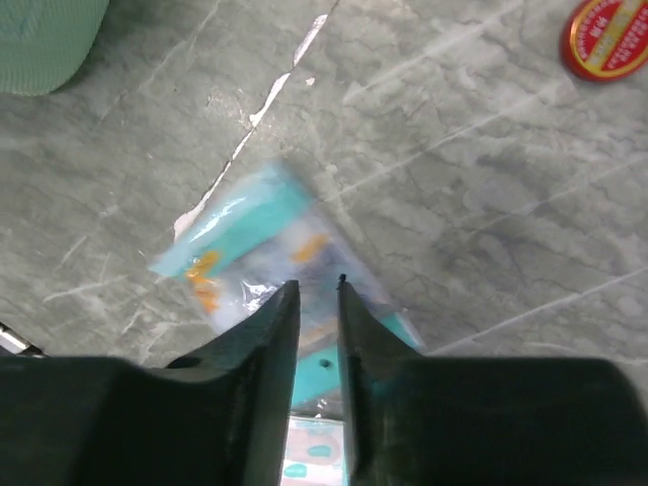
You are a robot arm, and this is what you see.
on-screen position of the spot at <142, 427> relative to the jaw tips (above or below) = below
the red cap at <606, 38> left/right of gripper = right
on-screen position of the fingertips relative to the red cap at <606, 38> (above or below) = below
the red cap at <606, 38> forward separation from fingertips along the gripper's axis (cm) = 3.8
